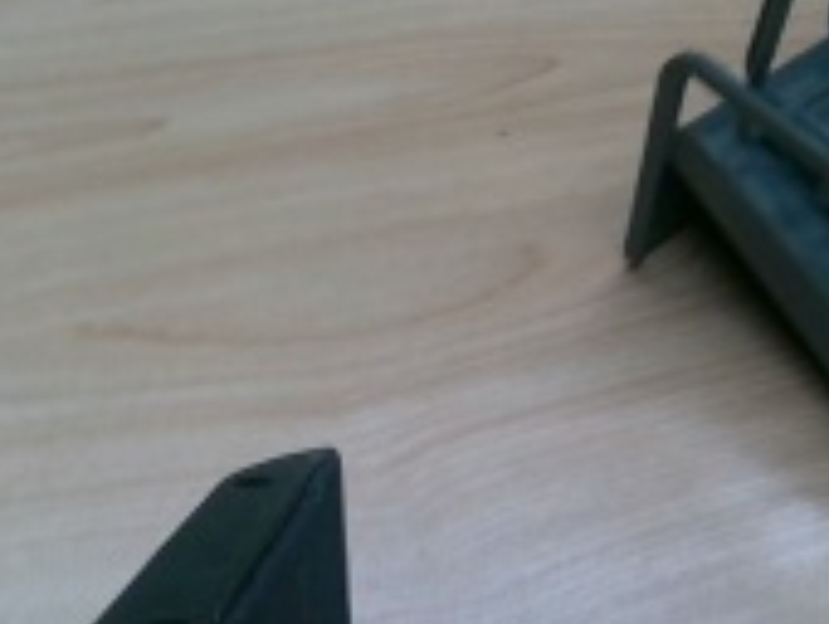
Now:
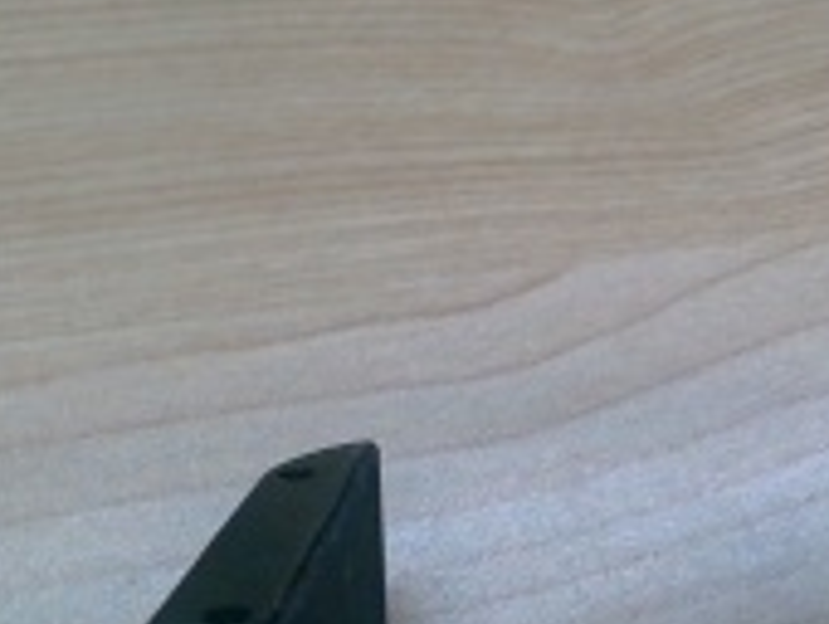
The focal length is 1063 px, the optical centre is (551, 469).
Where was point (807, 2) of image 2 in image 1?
[540, 457]
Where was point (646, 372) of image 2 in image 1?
out of view
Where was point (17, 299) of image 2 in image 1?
out of view
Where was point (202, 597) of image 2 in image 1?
on the gripper
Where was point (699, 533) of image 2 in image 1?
out of view
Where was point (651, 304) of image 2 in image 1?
out of view
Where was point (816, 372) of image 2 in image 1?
out of view
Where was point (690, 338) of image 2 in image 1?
out of view
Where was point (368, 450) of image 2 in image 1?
on the gripper
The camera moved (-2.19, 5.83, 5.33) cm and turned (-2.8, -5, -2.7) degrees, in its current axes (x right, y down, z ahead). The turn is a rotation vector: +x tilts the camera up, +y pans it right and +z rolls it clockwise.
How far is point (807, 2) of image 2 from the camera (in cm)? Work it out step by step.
In image 1: (540, 457)
Lens distortion: small
Without the rotation = (540, 457) rotated by (2.8, 5, 2.7) degrees = (635, 407)
Parallax in y = 407 - 2 = 405 px
Pixels from centre = 407 - 469 = -62 px
Depth = (focal length * move down - pixels from centre * move ahead) / parallax = (1063 * 5.83 - (-62) * 5.33) / 405 = (6197.29 - (-330.46)) / 405 = 6527.75 / 405 = 16.1 cm
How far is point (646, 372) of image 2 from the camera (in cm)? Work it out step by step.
In image 1: out of view, so can't triangulate
Depth by eye ~ 12.9 cm
